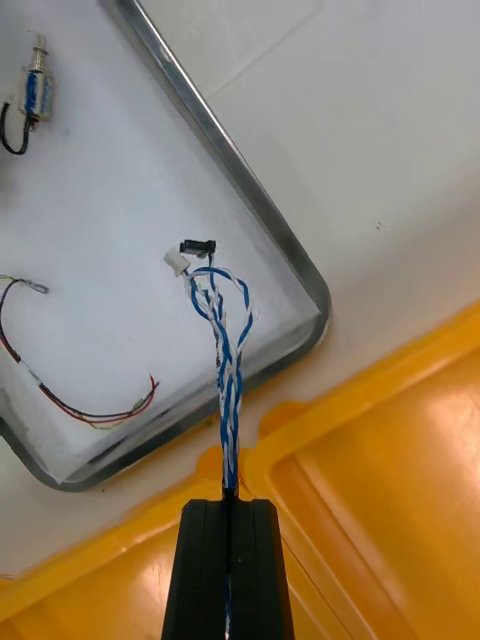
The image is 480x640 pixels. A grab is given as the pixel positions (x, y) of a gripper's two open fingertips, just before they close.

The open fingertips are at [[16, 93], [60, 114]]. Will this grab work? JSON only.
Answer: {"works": true}

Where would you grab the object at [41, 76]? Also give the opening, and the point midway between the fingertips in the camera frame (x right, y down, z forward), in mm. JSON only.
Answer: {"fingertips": [[10, 93], [62, 100]], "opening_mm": 39, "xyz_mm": [-137, -157, 274]}

